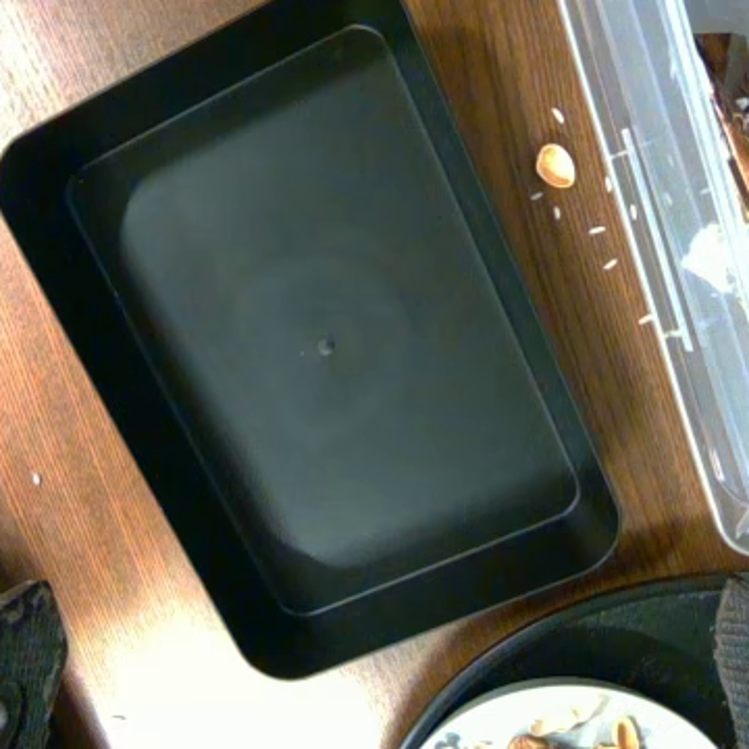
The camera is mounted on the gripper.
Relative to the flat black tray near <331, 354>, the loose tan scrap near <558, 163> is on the right in the image.
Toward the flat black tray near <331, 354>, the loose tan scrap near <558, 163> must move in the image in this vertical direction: down.
